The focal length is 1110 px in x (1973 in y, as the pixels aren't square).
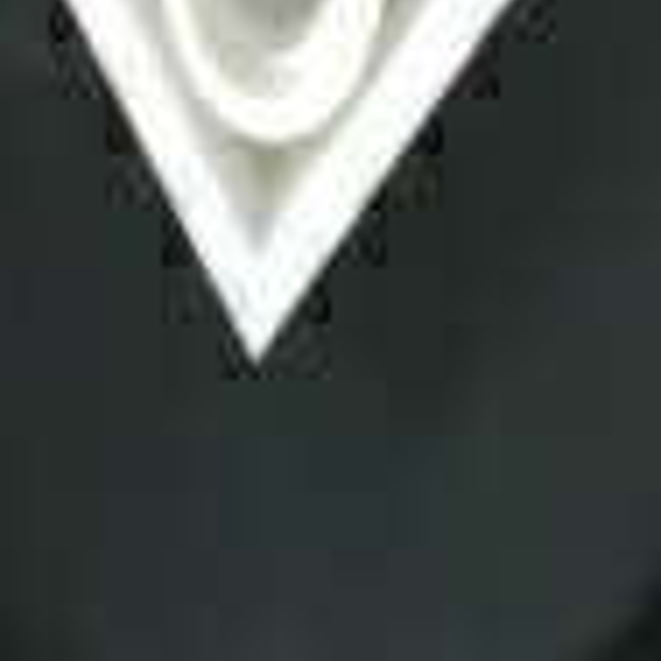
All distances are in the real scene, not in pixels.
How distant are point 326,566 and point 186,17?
6.8 centimetres

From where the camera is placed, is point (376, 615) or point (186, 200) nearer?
point (186, 200)

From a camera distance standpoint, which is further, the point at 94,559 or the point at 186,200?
the point at 94,559

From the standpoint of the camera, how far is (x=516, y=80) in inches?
7.35

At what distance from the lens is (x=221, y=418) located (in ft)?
0.643

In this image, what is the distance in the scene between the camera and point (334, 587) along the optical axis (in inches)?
7.98

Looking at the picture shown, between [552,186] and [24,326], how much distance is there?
0.092 meters

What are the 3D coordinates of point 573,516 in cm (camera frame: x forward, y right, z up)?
(20.2, 4.4, -1.9)

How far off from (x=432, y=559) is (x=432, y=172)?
41mm

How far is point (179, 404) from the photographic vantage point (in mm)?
195

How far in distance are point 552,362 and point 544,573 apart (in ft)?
0.076

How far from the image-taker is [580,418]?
0.198 m

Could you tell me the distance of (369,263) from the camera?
19.2 cm

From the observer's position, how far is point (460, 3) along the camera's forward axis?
156mm

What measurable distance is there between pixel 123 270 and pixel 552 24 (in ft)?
0.251

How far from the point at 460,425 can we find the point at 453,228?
0.068ft

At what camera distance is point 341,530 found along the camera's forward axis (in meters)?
0.201

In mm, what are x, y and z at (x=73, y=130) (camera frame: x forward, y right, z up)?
(186, -43, 19)

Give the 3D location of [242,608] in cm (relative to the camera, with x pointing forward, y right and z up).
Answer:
(20.3, -1.6, -2.8)

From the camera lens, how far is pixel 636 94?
18.8cm
